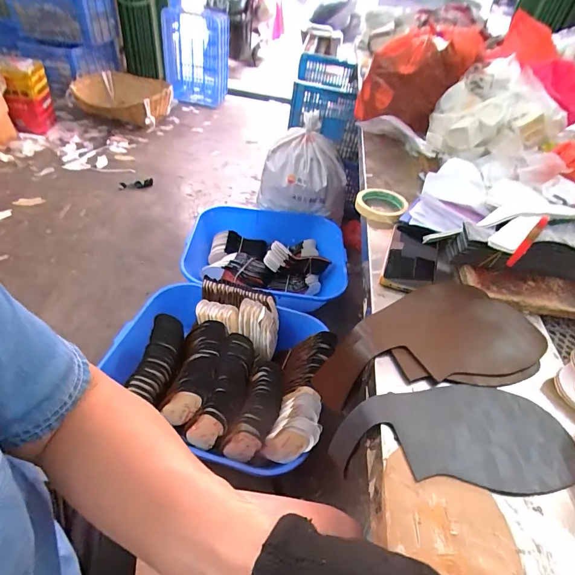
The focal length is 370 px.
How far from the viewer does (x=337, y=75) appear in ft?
7.022

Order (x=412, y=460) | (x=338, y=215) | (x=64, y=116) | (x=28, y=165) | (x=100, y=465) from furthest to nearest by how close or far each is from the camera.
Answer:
(x=64, y=116)
(x=28, y=165)
(x=338, y=215)
(x=412, y=460)
(x=100, y=465)

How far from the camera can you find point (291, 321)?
4.063 ft

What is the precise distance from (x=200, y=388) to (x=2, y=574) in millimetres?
735

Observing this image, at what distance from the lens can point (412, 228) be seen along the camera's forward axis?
624 millimetres

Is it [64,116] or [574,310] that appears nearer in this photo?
[574,310]

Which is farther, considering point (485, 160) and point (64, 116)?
point (64, 116)

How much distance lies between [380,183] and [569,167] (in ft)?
1.173

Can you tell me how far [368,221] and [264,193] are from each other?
41.33 inches

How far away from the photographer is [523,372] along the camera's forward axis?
0.439 metres

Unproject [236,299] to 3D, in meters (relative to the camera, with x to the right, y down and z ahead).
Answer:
(-0.155, 0.036, 1.131)

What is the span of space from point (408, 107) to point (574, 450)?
2.666 feet

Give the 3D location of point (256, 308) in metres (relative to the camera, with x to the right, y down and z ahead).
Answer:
(-0.090, 0.061, 1.097)

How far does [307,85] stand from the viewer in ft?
5.425

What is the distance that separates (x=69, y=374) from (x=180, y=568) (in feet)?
0.463

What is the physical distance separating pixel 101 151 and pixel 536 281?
8.030 feet

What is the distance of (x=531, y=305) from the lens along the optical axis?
51.8cm

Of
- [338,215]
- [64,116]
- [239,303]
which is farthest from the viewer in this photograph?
[64,116]

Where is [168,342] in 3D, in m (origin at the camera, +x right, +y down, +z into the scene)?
(-0.316, 0.145, 0.992)

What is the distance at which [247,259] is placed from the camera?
1525mm

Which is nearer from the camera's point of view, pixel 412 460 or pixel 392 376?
pixel 412 460

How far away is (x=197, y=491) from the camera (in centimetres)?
22.3

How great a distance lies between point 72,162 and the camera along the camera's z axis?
6.765 ft
